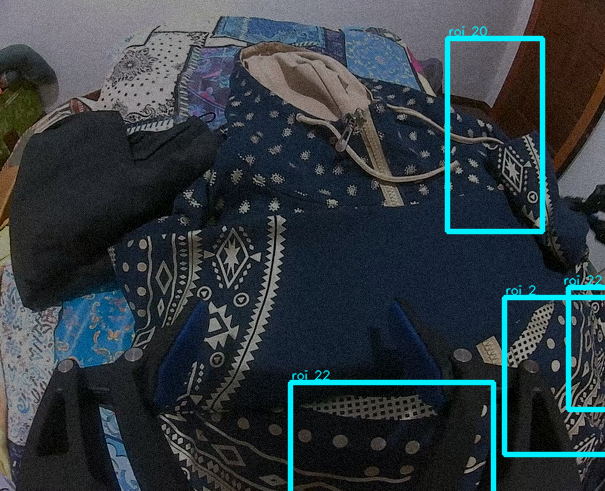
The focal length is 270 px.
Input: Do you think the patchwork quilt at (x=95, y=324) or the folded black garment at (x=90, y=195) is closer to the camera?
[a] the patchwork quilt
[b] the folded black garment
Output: b
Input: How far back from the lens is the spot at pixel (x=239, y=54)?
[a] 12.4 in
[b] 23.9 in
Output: a
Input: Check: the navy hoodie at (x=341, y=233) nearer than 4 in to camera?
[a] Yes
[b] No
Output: b
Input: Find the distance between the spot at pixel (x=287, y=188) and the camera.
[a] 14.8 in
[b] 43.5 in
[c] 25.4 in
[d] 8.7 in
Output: d
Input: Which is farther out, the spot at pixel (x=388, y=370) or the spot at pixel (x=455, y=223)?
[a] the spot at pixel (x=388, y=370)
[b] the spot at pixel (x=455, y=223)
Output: b
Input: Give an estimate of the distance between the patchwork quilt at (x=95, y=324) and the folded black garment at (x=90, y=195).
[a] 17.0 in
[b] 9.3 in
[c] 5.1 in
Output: c
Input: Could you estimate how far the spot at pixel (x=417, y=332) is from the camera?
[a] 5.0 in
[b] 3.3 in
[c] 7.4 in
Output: b
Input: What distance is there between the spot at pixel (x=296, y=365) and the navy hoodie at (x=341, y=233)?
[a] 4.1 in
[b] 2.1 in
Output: a
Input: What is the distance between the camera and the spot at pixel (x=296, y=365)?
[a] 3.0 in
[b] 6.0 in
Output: b
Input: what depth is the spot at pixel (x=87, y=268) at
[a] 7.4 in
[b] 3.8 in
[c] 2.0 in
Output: a
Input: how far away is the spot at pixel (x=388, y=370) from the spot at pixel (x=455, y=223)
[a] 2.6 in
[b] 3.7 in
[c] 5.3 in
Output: c
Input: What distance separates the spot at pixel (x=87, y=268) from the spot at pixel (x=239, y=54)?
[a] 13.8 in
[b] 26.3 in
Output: a
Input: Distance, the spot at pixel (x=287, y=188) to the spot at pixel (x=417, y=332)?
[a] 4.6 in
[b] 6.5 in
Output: b
